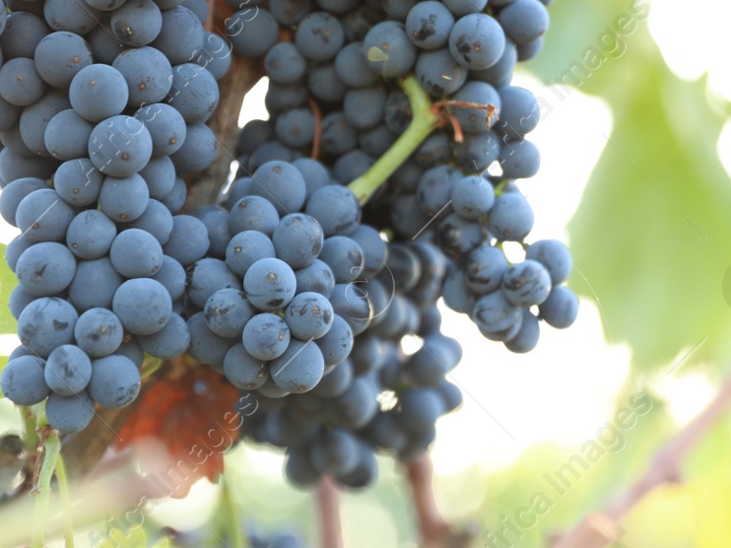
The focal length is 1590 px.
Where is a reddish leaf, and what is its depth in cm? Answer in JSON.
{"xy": [185, 426], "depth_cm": 41.7}
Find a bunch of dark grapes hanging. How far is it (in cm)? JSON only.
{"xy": [343, 71], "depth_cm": 42.4}
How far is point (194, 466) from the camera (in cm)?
41.3
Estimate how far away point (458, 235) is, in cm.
42.5
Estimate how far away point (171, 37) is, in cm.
39.0
